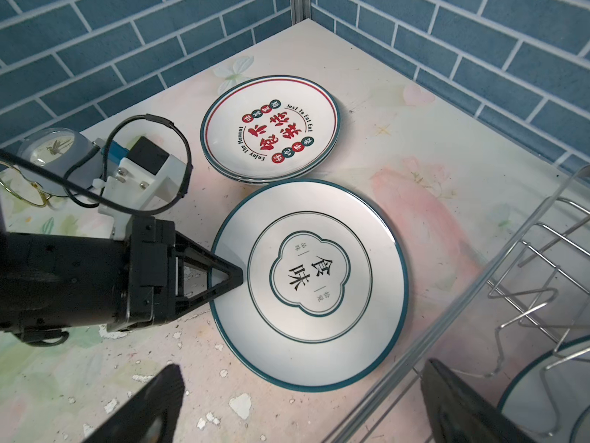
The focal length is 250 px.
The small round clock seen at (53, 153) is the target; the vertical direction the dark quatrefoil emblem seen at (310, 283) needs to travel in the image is up.
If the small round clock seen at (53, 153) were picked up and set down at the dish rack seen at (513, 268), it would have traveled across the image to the right.
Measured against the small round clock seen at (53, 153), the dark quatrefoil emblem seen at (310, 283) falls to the right in the image.
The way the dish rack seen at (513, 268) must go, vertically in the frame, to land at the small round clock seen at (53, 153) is up.
